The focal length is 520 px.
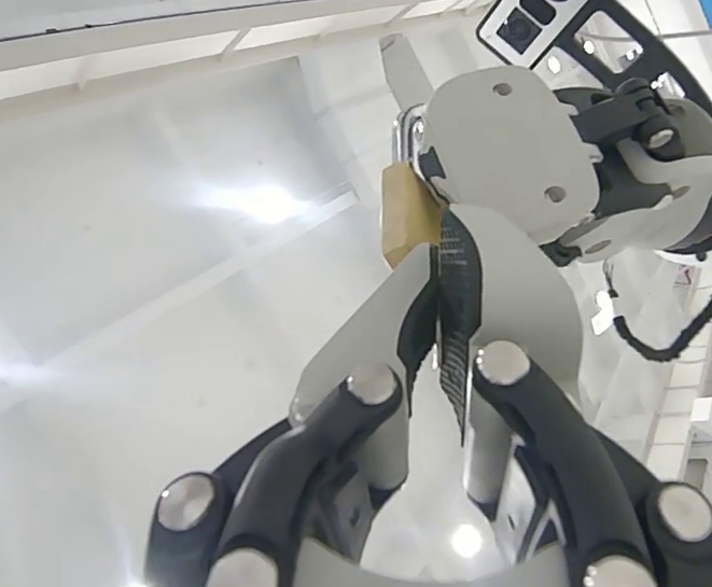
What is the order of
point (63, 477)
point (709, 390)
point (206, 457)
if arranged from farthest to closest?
point (709, 390)
point (206, 457)
point (63, 477)

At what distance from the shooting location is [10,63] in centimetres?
329.8

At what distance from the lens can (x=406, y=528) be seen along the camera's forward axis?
5.599 m

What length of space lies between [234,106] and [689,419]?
19.944 feet

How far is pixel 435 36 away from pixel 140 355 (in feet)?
15.270

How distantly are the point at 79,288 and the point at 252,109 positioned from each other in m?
2.250

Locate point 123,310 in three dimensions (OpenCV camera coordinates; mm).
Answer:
(-1903, 124, 4494)

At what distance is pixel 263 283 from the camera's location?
198.64 inches

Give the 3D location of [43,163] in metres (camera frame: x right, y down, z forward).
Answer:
(-2.464, -1.042, 4.179)

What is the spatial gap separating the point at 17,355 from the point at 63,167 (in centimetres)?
150.6

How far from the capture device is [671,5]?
16.043ft

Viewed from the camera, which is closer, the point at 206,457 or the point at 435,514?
the point at 206,457

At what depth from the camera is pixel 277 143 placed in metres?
5.114

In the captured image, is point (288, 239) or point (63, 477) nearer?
point (63, 477)

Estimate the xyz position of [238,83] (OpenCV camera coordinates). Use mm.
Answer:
(-1112, -2059, 4934)

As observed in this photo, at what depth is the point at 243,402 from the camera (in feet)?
16.287

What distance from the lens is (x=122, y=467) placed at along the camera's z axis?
452.6cm

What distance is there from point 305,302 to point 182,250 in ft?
4.135

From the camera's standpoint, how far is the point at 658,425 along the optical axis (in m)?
5.961

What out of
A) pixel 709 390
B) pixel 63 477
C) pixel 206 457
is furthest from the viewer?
pixel 709 390

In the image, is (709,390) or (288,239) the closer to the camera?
(288,239)

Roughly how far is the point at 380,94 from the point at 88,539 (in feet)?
15.960

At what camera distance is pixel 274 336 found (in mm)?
5088
